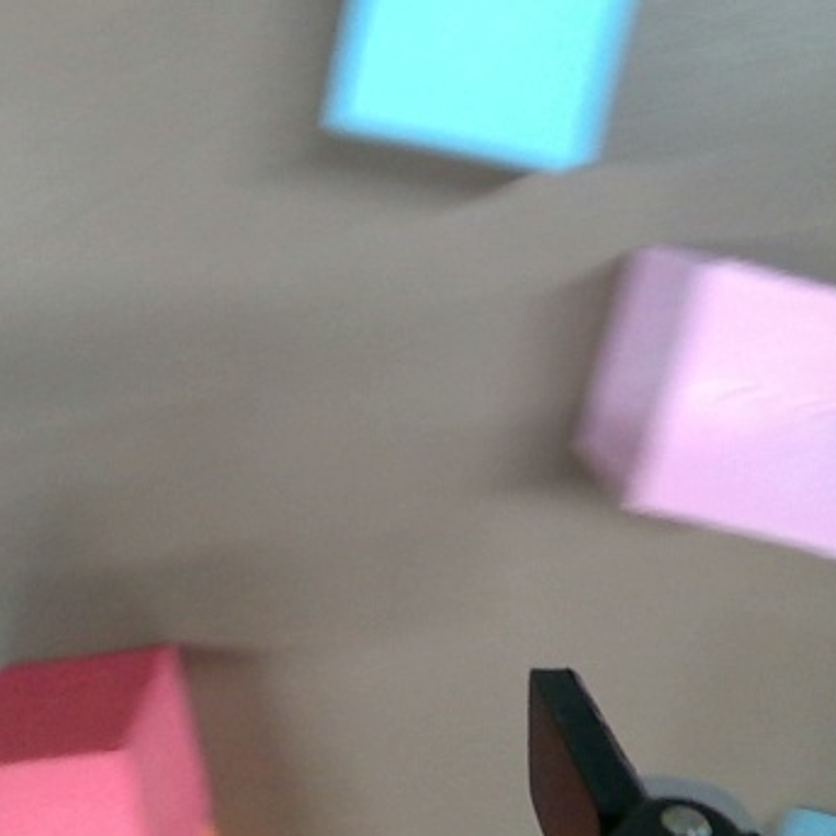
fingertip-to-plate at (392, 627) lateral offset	No plate visible
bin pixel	No bin in view
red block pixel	(78, 791)
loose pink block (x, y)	(769, 399)
